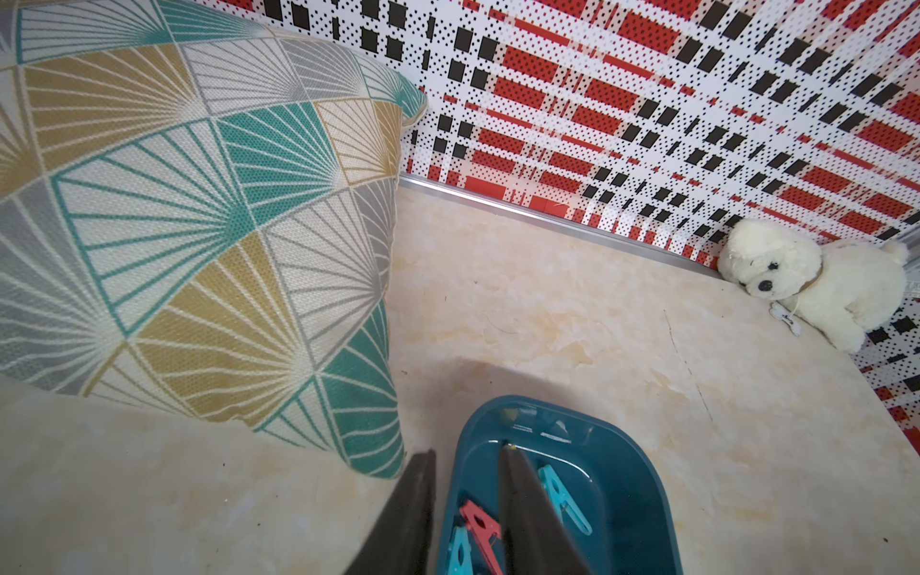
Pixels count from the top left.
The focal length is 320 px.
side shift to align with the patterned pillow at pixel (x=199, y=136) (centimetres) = 14.5 left
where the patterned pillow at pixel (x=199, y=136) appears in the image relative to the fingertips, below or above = above
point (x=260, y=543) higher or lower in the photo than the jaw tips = lower
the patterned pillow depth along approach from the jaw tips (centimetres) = 13.0
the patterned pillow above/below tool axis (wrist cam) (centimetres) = 7.6 up
